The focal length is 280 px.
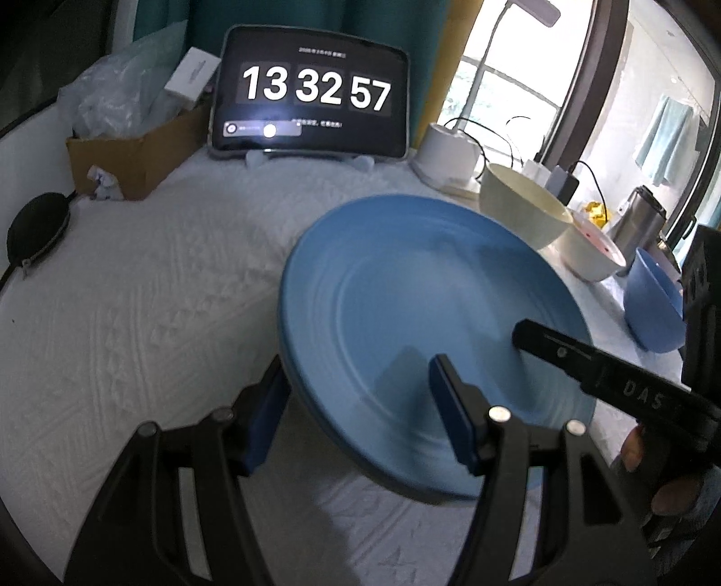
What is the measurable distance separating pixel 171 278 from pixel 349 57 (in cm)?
32.5

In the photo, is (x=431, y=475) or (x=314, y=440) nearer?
(x=431, y=475)

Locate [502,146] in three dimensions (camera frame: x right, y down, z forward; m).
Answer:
(1.156, -1.158, 1.782)

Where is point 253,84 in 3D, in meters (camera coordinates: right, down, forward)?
(-0.118, -0.232, 0.231)

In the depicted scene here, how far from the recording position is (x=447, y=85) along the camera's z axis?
12.36 inches

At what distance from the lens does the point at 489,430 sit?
0.07 meters

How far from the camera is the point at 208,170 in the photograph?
0.24 m

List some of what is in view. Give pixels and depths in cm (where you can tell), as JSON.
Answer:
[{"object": "blue bowl", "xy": [654, 307]}, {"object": "small black pouch", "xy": [38, 226]}, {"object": "white textured cloth", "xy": [149, 289], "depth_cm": 13.8}, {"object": "cardboard box", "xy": [131, 153]}, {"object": "tablet", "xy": [311, 95], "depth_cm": 26.1}, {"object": "blue plate", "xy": [433, 316], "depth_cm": 14.9}]

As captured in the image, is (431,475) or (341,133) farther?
(341,133)

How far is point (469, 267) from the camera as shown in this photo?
0.601 ft

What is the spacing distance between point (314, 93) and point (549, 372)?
0.35 m

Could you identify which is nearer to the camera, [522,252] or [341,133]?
[522,252]

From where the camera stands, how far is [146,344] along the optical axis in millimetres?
116

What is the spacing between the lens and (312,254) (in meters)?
0.14

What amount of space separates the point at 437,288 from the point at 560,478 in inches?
5.06

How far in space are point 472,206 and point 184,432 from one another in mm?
361

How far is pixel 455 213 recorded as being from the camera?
0.644ft

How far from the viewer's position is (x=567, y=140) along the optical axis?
0.41 metres
